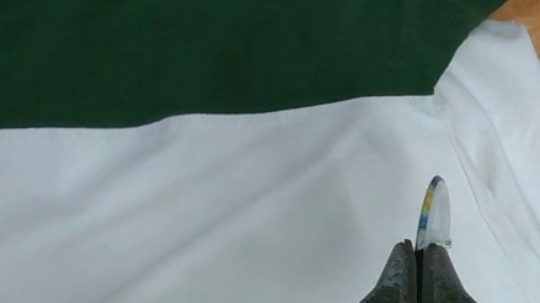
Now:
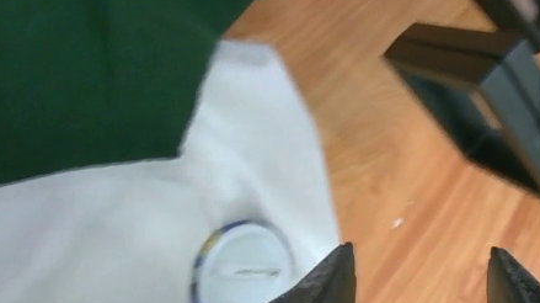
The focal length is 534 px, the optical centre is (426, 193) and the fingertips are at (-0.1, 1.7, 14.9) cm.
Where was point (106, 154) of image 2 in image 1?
[384, 88]
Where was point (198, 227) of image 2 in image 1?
[444, 152]
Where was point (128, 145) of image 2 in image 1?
[399, 84]
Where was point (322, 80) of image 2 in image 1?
out of view
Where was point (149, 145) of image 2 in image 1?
[413, 85]
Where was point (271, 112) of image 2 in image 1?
[515, 78]
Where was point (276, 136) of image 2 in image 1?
[516, 97]
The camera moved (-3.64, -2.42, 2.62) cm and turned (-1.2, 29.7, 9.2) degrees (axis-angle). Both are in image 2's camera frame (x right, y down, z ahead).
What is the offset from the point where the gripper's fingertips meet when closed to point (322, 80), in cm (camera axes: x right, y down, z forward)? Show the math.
Same point in image 1: out of view, so can't triangulate
Depth ≈ 27.8 cm
Right of the camera = (x − centre x) × depth ÷ focal length = (322 − 426) × 27.8 ÷ 534 = -5.4 cm
Down from the camera = (y − centre y) × depth ÷ focal length = (80 − 193) × 27.8 ÷ 534 = -5.9 cm
From the fingertips = (right, down, depth) − fingertips = (-5.4, -5.9, 27.8) − (-0.1, 1.7, 14.9) = (-5.3, -7.6, 12.9) cm
If I closed now, would that point be between the fingertips? no
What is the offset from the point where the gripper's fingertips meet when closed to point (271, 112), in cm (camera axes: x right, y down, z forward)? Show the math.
Same point in image 1: (515, 78)
Lens distortion: small
Without the rotation = (515, 78) rotated by (1.2, -29.7, -9.2) degrees = (207, 69)
Disparity in x = 207 − 271 = -64 px
Pixels from centre = 207 − 426 = -219 px
Depth = (focal length × move right − pixels from centre × move ahead) ÷ disparity = (534 × (-3.64) − (-219) × 2.62) ÷ (-64) = (-1943.76 − (-573.78)) ÷ (-64) = -1369.98 ÷ (-64) = 21.4 cm
Right of the camera = (x − centre x) × depth ÷ focal length = (271 − 426) × 21.4 ÷ 534 = -6.2 cm
Down from the camera = (y − centre y) × depth ÷ focal length = (112 − 193) × 21.4 ÷ 534 = -3.2 cm
From the fingertips = (right, down, depth) − fingertips = (-6.2, -3.2, 21.4) − (-0.1, 1.7, 14.9) = (-6.1, -4.9, 6.5) cm
If I closed now, would that point be between the fingertips? no
